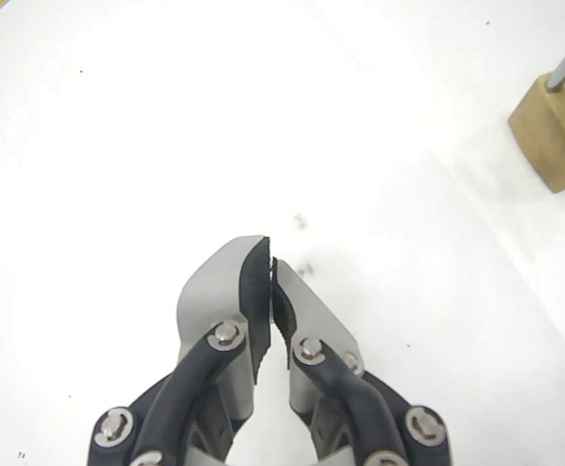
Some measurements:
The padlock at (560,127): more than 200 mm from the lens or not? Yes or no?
No.
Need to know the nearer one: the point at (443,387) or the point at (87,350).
The point at (443,387) is closest.
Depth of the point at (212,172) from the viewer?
Around 202 mm.
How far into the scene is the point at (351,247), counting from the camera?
It's about 168 mm away.
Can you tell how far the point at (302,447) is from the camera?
Close to 146 mm.
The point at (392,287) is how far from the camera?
Somewhere near 158 mm.
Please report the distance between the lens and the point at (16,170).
It's roughly 248 mm from the lens.
